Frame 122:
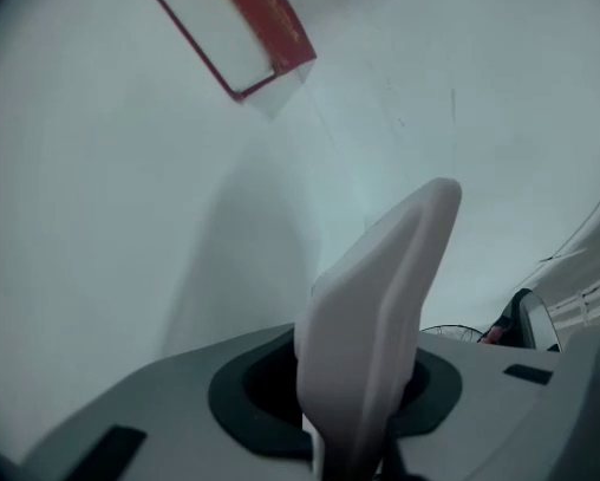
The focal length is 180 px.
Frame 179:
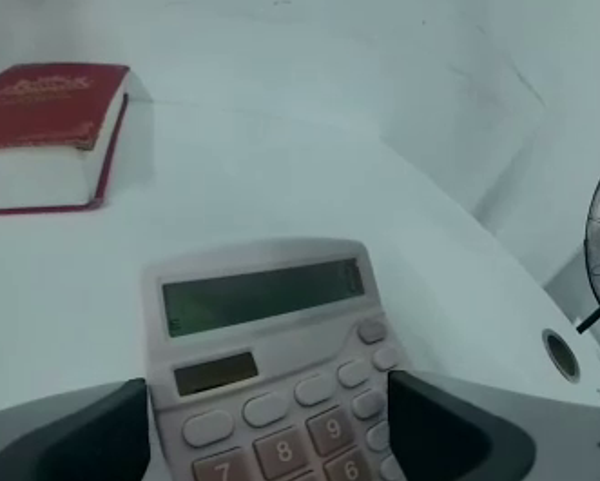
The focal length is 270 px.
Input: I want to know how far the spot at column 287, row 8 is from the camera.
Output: approx. 33.0 cm
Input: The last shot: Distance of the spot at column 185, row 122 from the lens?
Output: approx. 32.2 cm
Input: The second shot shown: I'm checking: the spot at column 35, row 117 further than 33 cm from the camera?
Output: no
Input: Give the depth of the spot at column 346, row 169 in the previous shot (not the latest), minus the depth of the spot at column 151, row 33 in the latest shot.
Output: 18.1 cm
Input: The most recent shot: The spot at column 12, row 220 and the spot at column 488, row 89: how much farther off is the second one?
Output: approx. 41.7 cm
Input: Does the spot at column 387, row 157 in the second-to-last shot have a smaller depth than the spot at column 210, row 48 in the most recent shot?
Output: no
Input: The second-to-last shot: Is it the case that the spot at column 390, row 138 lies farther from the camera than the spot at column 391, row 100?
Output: yes
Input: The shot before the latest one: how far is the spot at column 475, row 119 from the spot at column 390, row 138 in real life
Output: approx. 22.6 cm
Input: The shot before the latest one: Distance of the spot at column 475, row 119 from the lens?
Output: approx. 24.9 cm
